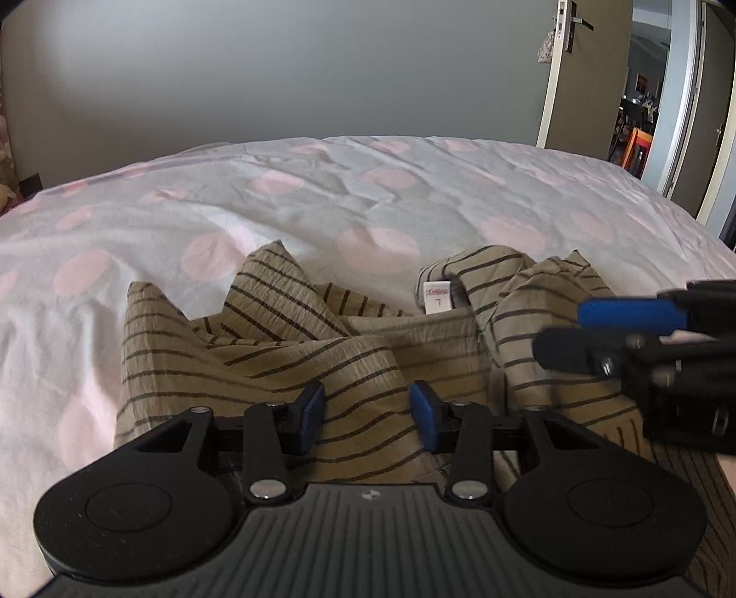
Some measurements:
The z-distance from the camera to the point at [93, 208] is 13.2 inches.
Relative to the camera, the white neck label near [437, 299] sits at a depth of 7.5 inches.
The scene depth at the bed near [230, 193] is 14.2 inches.
Seen from the camera, the point at [416, 175] lies at a depth of 17.5 inches.
